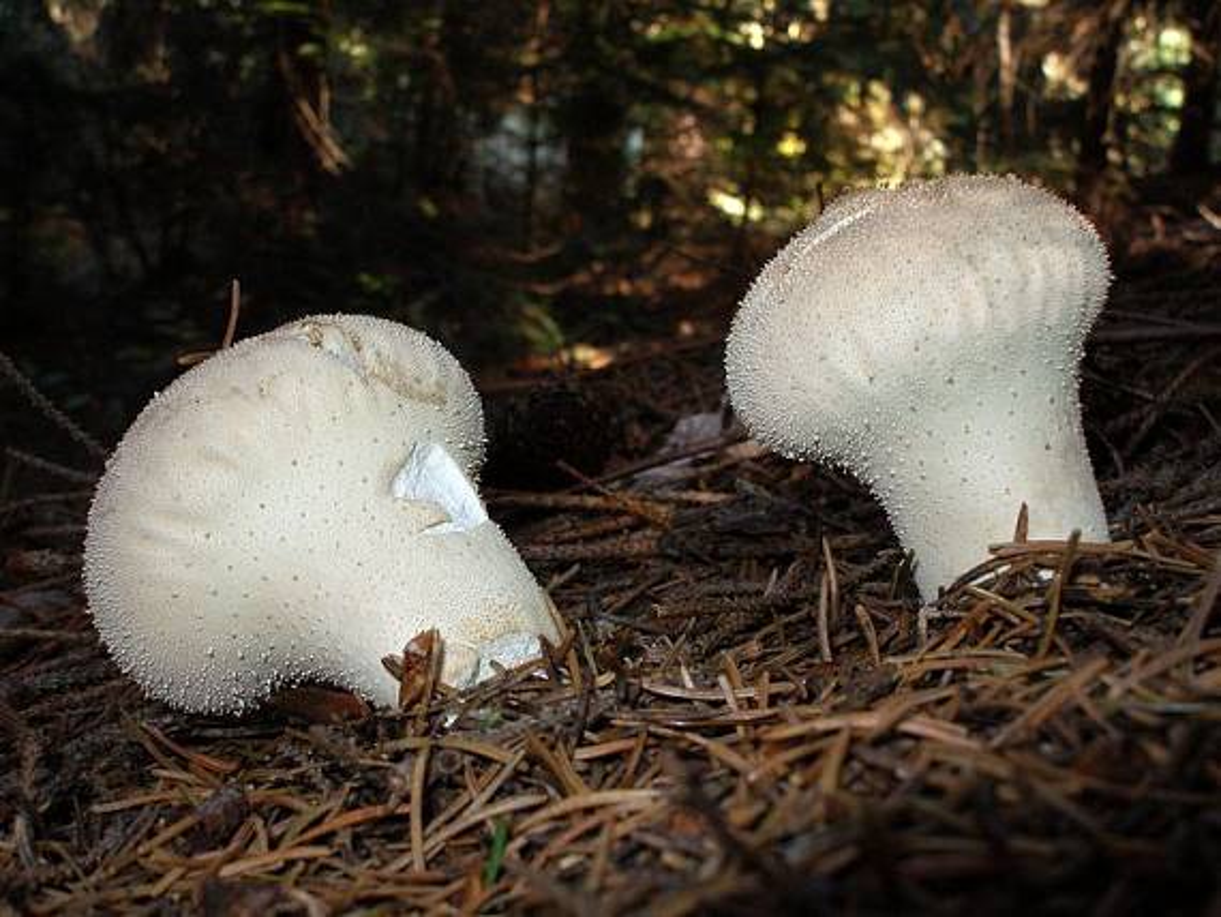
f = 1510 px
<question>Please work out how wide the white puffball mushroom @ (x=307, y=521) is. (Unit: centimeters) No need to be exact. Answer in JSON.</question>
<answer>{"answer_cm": 6}</answer>
